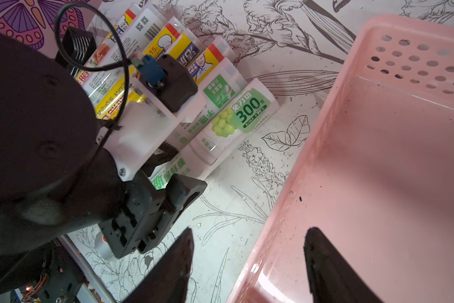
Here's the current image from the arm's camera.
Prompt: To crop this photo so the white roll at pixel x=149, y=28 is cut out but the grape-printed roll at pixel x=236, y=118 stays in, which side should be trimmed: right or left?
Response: left

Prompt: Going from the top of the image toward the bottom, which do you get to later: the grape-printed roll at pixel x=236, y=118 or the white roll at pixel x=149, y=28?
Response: the grape-printed roll

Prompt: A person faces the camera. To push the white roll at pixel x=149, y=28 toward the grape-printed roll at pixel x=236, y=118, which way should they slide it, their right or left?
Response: left

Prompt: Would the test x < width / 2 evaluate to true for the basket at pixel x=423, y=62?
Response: no

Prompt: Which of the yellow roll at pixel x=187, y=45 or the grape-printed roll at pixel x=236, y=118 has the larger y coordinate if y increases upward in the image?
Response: the yellow roll

